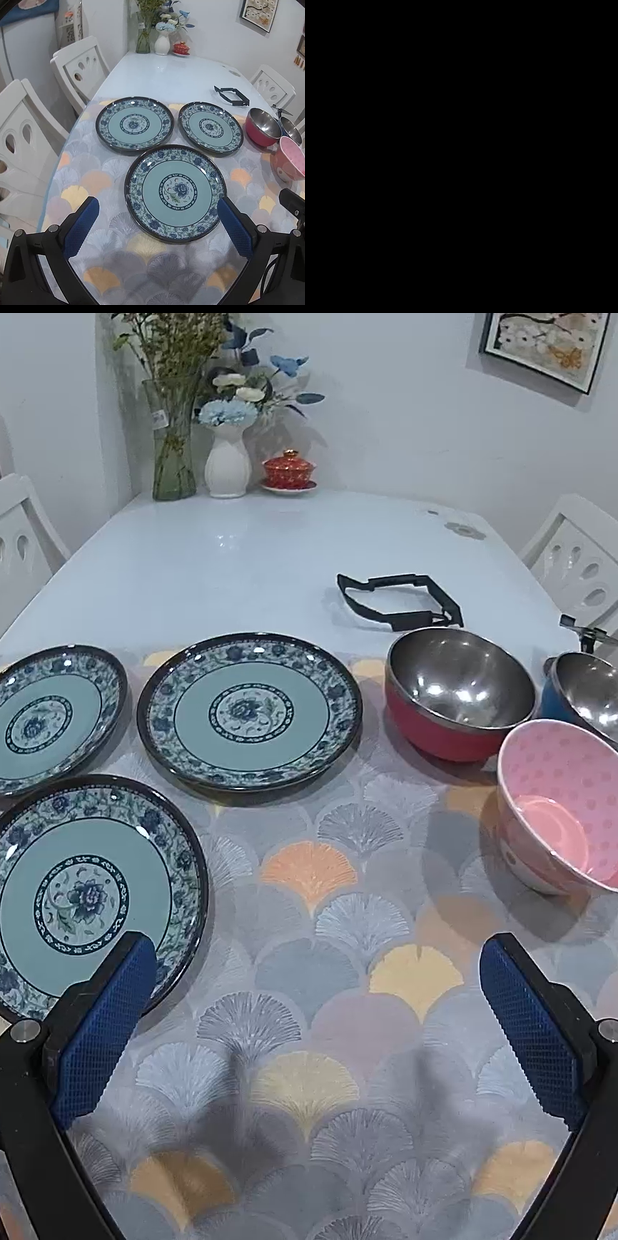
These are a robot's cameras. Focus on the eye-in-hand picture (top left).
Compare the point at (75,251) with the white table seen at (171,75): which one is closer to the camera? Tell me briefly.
The point at (75,251) sits closer.
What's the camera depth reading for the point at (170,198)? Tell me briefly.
Maybe 0.226 metres.
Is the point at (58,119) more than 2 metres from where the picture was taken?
no
